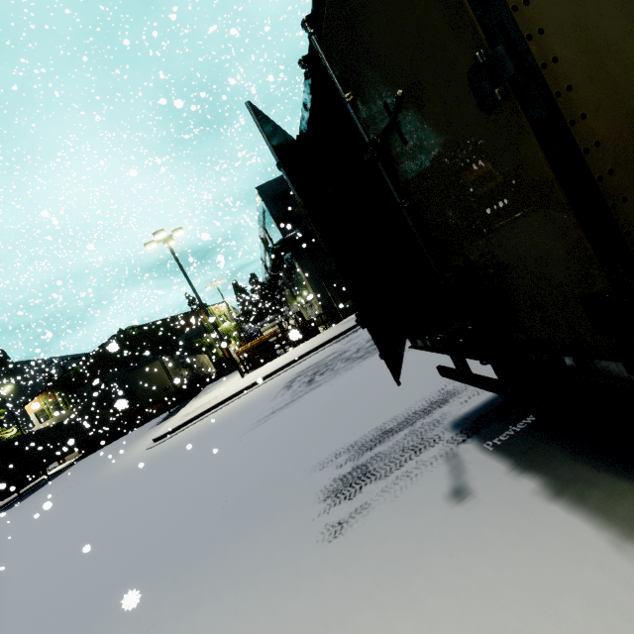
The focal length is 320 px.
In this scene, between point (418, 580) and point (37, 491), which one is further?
point (37, 491)

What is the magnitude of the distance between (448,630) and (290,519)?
7.40 feet

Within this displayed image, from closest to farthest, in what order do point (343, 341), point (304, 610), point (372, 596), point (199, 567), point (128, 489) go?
point (372, 596)
point (304, 610)
point (199, 567)
point (128, 489)
point (343, 341)

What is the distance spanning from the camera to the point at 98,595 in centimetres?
448

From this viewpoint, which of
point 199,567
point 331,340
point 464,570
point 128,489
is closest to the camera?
point 464,570

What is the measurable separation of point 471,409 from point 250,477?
3.90m

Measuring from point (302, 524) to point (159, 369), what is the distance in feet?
72.1

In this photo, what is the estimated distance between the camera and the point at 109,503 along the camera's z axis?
8992 millimetres

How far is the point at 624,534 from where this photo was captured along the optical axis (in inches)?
76.3

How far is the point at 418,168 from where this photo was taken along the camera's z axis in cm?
206

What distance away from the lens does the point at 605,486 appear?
2268mm

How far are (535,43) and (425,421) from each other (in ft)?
13.3

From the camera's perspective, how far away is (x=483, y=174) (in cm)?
160

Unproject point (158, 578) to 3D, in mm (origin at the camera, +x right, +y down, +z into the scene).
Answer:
(-2075, 3406, 4137)

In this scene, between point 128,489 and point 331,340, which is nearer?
point 128,489

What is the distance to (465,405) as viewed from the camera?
13.9ft

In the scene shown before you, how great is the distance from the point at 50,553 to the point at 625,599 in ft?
35.1

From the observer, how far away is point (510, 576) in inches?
80.4

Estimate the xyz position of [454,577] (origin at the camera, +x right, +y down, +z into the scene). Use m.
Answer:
(0.96, 1.82, 2.22)

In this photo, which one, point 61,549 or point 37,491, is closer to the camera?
point 61,549

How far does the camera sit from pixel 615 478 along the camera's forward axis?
90.0 inches

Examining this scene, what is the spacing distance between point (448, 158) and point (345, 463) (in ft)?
12.9

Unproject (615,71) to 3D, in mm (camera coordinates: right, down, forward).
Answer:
(1175, -965, 1247)
